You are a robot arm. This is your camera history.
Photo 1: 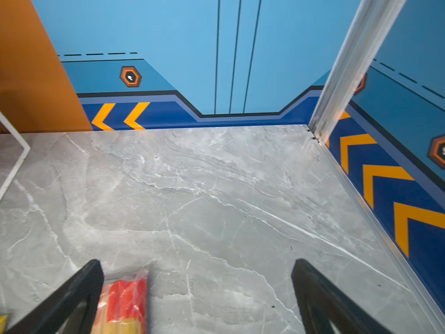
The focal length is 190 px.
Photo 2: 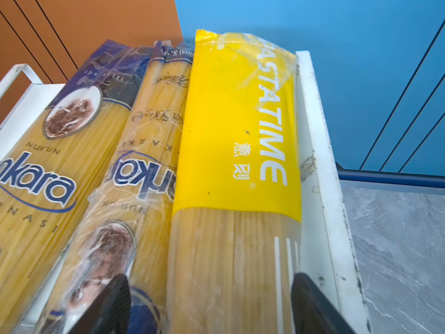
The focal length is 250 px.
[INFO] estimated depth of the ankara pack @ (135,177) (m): 0.154
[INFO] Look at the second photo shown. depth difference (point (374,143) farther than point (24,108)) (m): 0.227
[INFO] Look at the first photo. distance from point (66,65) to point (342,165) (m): 0.640
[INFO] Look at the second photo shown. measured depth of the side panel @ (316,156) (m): 0.161
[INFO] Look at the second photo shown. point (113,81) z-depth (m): 0.213
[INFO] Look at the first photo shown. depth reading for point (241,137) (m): 0.442
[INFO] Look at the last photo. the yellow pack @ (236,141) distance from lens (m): 0.148
